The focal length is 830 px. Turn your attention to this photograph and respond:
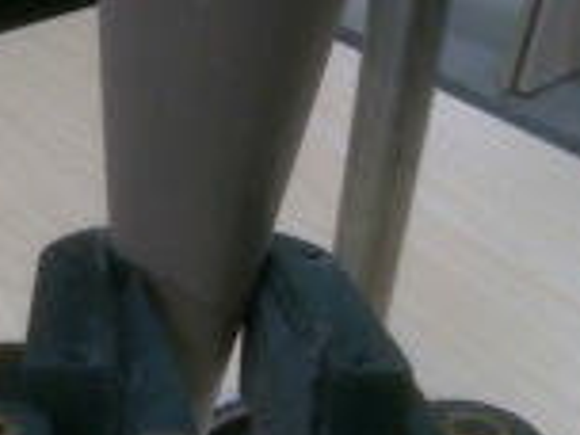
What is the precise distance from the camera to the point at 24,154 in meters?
0.52

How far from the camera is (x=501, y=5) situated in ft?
7.82

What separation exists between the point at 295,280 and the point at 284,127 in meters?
0.02

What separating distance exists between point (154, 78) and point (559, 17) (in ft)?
6.76

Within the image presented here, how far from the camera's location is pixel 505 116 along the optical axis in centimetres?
202.0

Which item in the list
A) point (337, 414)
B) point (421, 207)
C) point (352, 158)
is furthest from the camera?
point (421, 207)

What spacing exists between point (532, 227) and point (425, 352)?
0.13 metres

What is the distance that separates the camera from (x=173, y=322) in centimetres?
9.5

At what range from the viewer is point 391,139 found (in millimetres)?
225

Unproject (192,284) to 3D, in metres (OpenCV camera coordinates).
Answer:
(-0.011, 0.007, 0.091)

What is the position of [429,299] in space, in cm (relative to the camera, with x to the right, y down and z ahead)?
(6.8, 4.2, 44.8)

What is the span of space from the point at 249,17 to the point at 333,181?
45.9 cm

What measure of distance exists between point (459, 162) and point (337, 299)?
1.557 feet

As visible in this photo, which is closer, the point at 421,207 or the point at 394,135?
the point at 394,135

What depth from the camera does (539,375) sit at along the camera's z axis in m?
0.41

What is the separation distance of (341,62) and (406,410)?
23.12 inches

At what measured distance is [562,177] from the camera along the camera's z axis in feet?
1.80

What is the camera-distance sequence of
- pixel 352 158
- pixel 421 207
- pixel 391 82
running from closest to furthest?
pixel 391 82 → pixel 352 158 → pixel 421 207

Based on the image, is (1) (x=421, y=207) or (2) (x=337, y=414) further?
(1) (x=421, y=207)

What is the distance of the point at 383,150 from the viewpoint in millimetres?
228

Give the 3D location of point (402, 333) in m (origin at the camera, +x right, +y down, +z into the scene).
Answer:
(0.052, 0.057, 0.425)

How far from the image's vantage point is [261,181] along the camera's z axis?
83 mm
